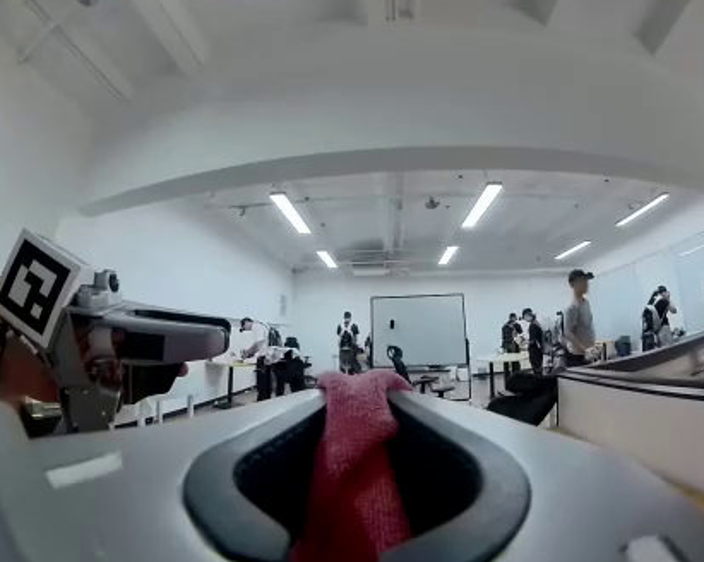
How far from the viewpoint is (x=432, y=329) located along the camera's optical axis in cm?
317.0

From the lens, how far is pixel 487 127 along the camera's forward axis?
3.883 feet

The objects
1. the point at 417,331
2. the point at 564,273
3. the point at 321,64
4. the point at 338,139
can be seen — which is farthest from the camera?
the point at 564,273

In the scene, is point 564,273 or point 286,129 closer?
point 286,129

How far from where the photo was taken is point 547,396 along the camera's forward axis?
1.096 m

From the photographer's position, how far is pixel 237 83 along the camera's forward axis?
1.543 meters

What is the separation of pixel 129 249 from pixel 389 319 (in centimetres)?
330.5

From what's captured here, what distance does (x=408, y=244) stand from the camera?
5.415 m

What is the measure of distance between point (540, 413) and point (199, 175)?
2.489 metres

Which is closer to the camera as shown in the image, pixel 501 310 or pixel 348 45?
pixel 348 45

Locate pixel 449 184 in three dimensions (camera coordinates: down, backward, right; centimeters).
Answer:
(-159.1, -388.2, 159.7)

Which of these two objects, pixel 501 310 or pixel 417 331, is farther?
pixel 501 310

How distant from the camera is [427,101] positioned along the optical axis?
1270mm

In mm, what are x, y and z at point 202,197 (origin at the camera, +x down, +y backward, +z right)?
(-1230, -3513, -2265)

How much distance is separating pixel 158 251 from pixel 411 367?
3.588 m

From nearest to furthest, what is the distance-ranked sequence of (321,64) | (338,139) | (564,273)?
1. (338,139)
2. (321,64)
3. (564,273)

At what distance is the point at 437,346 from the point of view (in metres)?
3.105

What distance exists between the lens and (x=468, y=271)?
5.309 m

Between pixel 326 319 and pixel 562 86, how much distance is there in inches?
211.71

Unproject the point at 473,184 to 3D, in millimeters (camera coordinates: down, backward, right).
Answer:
(-1600, -3824, 2006)

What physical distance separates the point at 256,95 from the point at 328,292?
4.556m

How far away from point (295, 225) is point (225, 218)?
1362 millimetres

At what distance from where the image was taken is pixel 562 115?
1131 millimetres
